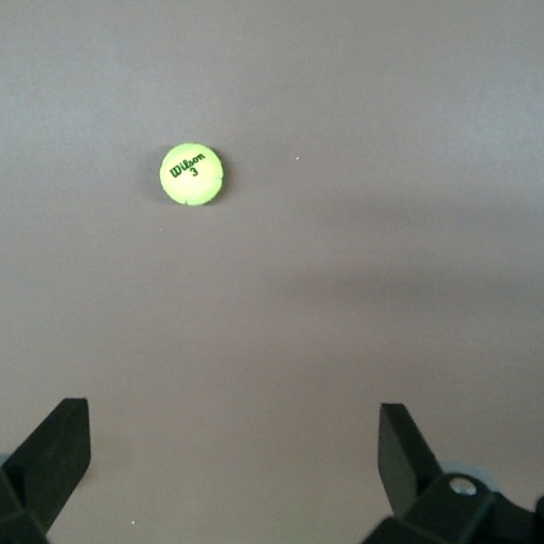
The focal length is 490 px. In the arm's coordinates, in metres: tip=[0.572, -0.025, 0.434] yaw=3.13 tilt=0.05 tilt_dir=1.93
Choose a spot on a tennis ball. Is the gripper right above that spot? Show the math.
Tennis ball: pixel (192, 168)
Going straight down, the gripper lands at: (251, 247)
Offset right in the picture ≈ -0.060 m
Offset up in the picture ≈ 0.094 m
Picture right, in the arm's axes = (cos(yaw), sin(yaw)) = (cos(3.13), sin(3.13)) = (-1.000, 0.012)
Picture up, in the arm's axes = (-sin(yaw), cos(yaw)) = (-0.012, -1.000)
Move = offset right * picture right + offset up * picture up = -0.060 * (-1.000, 0.012) + 0.094 * (-0.012, -1.000) = (0.059, -0.095) m
Target = tip + move = (0.572, -0.025) + (0.059, -0.095) = (0.631, -0.120) m
Length of the move = sqrt(0.059^2 + (-0.095)^2) = 0.112 m
Lined up (within 0.02 m)? 0.112 >= 0.02, so no
